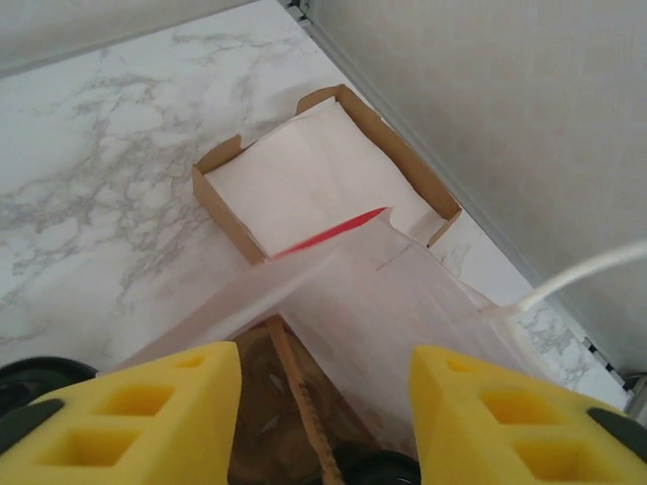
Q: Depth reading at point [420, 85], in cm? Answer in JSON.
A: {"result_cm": 54.8}
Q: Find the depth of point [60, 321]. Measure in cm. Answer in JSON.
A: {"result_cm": 33.8}
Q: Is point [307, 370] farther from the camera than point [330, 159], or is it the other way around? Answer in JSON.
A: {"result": "point [330, 159]"}
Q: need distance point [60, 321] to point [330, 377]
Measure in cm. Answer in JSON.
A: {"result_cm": 23.7}
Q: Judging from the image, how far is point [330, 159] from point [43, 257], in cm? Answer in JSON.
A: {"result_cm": 29.4}
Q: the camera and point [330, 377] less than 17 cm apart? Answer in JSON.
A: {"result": false}
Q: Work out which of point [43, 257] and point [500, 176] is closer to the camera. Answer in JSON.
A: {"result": "point [43, 257]"}
